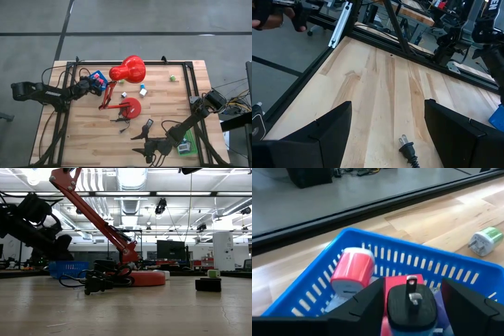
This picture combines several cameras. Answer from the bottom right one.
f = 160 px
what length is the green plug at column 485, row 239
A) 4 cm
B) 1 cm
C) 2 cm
A
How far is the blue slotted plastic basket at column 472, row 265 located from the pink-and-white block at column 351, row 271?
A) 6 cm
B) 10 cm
B
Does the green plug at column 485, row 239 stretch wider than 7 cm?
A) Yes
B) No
B
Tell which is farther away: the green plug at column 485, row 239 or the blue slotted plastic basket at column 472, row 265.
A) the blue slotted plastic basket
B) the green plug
B
